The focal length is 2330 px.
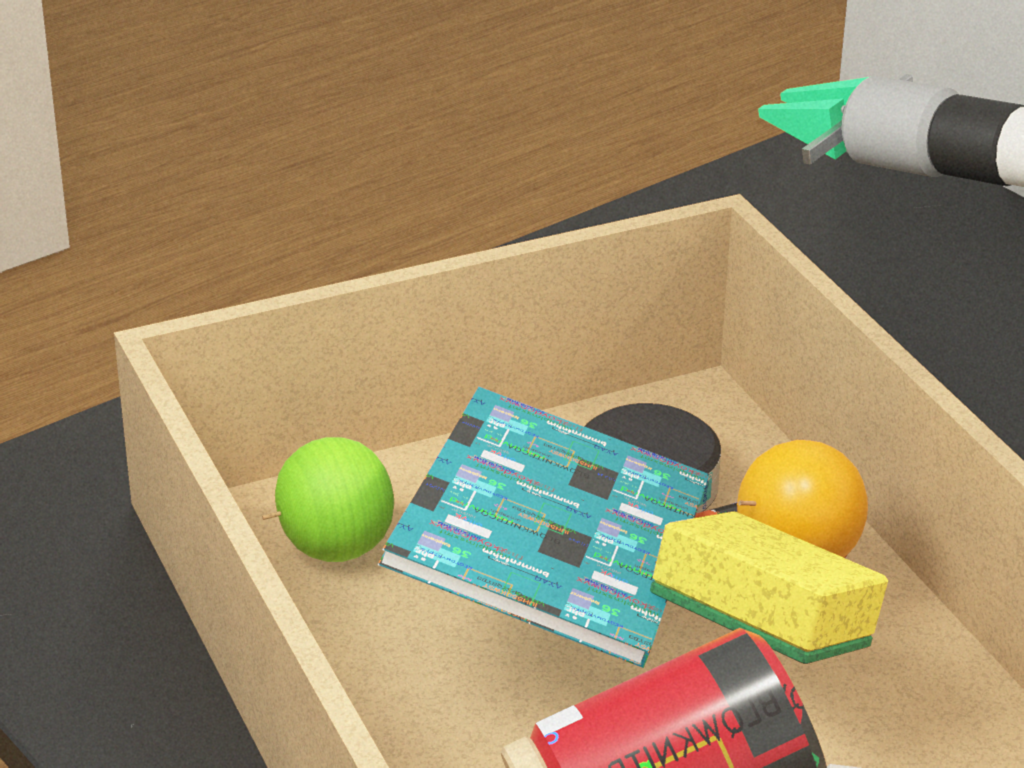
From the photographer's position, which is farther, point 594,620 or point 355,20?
point 355,20

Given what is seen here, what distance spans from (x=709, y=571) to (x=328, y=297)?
0.309 metres

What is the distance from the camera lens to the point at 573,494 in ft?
4.103

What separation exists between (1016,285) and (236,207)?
1529 millimetres

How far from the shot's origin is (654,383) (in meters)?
1.480

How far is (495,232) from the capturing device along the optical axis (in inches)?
114.03

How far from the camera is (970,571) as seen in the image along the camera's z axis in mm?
1266

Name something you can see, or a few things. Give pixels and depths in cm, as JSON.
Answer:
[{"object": "sponge", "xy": [769, 586], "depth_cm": 113.7}]

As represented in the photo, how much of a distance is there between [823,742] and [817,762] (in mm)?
170

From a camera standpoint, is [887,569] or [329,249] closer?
[887,569]

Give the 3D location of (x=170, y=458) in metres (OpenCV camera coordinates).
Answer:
(-0.182, 0.040, 1.243)

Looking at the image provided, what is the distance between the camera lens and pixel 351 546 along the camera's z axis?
1296 mm

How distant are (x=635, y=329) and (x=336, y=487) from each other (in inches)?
10.16

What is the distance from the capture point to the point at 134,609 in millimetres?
1295

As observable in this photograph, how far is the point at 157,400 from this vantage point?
1254mm

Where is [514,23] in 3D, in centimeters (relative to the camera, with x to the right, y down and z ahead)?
(0.4, -52.5, 339.4)

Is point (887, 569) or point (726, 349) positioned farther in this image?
point (726, 349)

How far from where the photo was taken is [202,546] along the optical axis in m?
1.218
